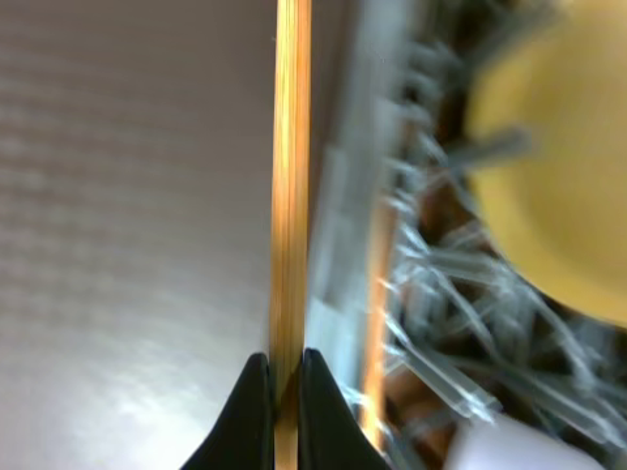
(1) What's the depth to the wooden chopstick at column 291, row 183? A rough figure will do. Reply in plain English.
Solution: The camera is 92 millimetres from the wooden chopstick at column 291, row 183.
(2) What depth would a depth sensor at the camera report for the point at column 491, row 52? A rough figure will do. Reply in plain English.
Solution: I'd estimate 230 millimetres.
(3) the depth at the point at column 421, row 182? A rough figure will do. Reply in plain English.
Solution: I'd say 249 millimetres.
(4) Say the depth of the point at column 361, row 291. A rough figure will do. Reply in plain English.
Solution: About 242 millimetres from the camera.
